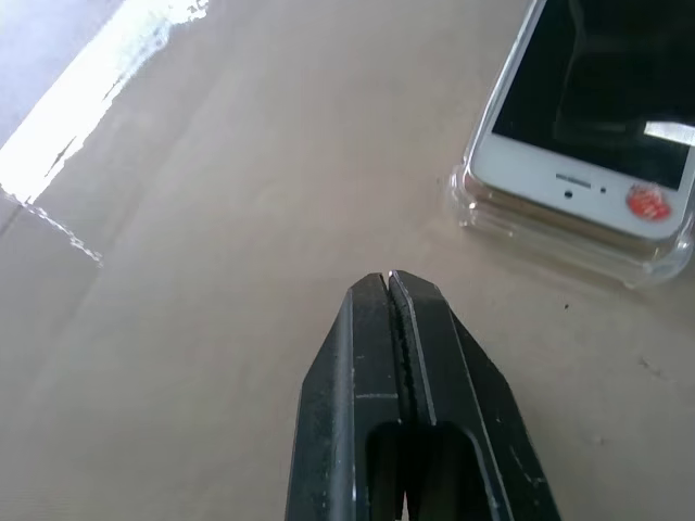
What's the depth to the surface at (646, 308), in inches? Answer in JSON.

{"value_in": 4}

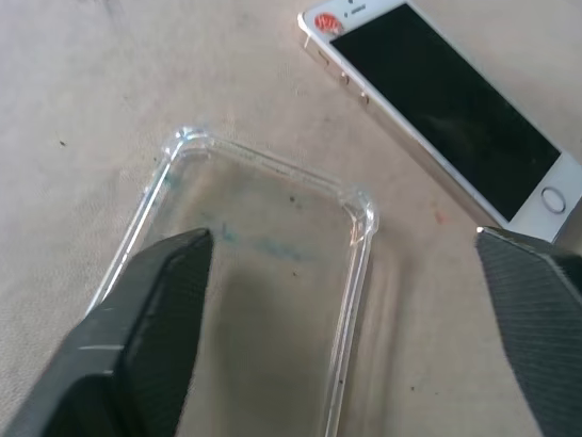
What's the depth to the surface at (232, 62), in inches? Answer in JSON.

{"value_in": 6}

